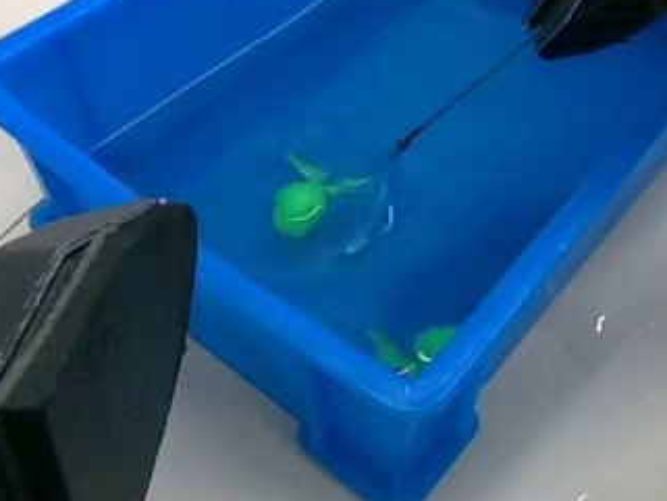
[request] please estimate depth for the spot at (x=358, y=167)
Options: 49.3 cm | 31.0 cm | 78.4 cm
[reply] 31.0 cm
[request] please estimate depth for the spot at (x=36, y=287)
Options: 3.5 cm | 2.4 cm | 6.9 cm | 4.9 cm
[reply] 6.9 cm
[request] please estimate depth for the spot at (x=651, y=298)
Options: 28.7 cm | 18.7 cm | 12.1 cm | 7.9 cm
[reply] 28.7 cm
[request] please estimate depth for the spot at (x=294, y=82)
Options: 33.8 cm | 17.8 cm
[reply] 33.8 cm
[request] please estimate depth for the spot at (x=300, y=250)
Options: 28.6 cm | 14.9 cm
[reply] 28.6 cm
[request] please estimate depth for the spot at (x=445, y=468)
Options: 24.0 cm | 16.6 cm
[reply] 24.0 cm
